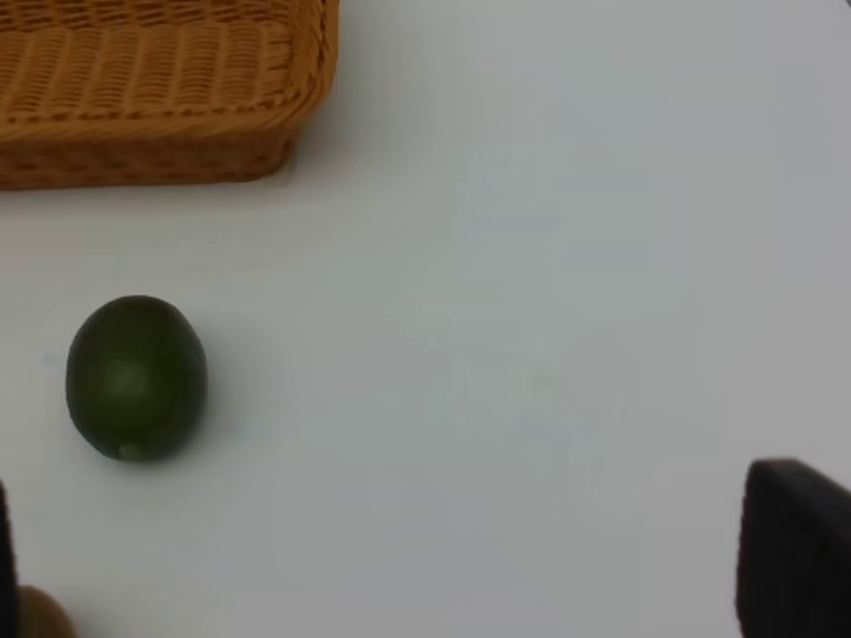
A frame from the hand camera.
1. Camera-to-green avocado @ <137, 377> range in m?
about 0.408 meters
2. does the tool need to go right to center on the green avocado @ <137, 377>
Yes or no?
no
